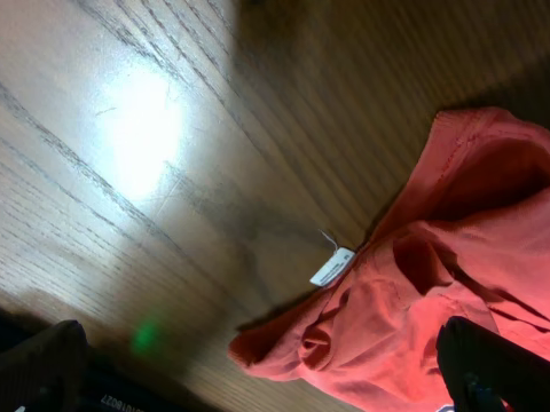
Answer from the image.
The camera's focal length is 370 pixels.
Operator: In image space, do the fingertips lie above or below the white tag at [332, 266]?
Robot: The fingertips appear below the white tag at [332, 266] in the picture.
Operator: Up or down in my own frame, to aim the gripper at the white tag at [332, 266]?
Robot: Go down.
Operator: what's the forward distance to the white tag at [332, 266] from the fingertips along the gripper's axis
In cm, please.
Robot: About 10.7cm.
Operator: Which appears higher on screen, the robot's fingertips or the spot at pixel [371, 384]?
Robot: The robot's fingertips are higher in the frame.
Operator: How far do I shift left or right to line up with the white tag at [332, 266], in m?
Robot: 0.041m to the right, more or less.
